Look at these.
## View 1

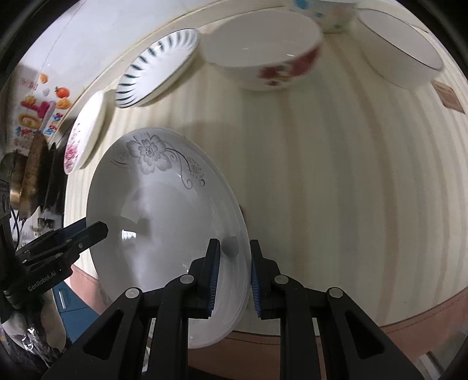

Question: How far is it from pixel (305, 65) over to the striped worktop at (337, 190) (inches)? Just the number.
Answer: 4.1

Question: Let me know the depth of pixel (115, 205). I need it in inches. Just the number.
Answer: 6.7

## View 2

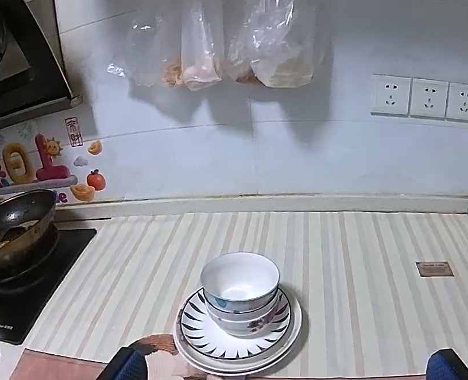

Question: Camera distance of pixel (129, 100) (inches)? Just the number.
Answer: 32.1

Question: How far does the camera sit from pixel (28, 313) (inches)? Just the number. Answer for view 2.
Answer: 25.8

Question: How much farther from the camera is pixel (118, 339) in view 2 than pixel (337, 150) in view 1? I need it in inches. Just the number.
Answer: 17.4

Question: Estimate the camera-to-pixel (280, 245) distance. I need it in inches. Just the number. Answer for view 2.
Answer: 30.0

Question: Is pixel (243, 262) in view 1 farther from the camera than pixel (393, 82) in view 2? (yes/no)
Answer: no

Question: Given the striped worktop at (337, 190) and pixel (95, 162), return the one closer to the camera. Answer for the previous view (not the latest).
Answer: striped worktop at (337, 190)

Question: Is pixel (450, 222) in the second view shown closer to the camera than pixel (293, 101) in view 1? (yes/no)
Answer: no

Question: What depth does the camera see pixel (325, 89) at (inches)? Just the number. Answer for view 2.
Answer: 28.9

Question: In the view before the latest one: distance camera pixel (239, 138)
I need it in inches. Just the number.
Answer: 6.5

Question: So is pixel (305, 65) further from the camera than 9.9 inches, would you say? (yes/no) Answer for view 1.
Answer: no

